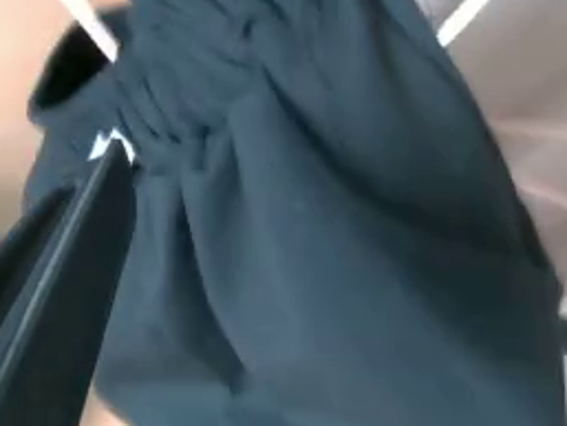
Question: At what distance from the camera does the spot at pixel <543, 1> appear?
A) 0.9 metres
B) 0.5 metres
C) 1.5 metres
D) 2.7 metres
Answer: A) 0.9 metres

Question: Tell me the distance between the spot at pixel <530, 111> and the spot at pixel <34, 38>.
A) 1.0 metres
B) 2.7 metres
C) 1.9 metres
D) 1.3 metres
Answer: A) 1.0 metres

Question: The spot at pixel <530, 111> further away than the spot at pixel <29, 23>?
A) Yes
B) No
Answer: B) No

Question: Distance of the spot at pixel <34, 38> from the lens?
A) 1.4 metres
B) 2.7 metres
C) 9.6 metres
D) 5.1 metres
Answer: A) 1.4 metres

Question: Tell me if the spot at pixel <12, 195> is beyond 2 metres from the camera.
A) Yes
B) No
Answer: B) No

Question: Straight-line distance, the spot at pixel <543, 1> to the spot at pixel <29, 23>?
A) 1.0 metres
B) 0.6 metres
C) 0.2 metres
D) 0.4 metres
Answer: A) 1.0 metres

